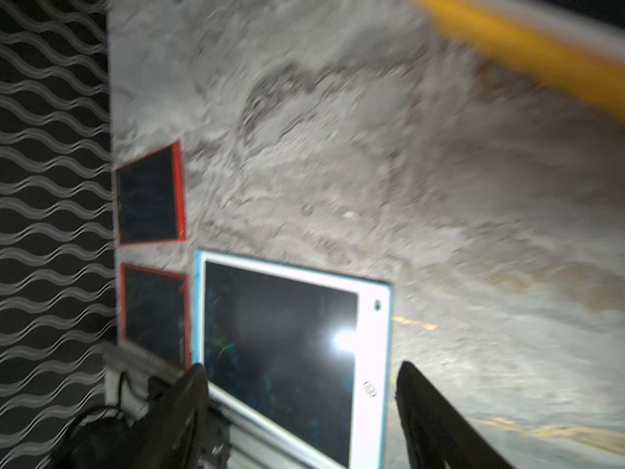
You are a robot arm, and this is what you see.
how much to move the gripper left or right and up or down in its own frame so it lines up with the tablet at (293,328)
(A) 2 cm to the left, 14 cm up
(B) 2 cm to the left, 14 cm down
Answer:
(B) 2 cm to the left, 14 cm down
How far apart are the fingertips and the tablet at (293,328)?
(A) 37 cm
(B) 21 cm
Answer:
(B) 21 cm
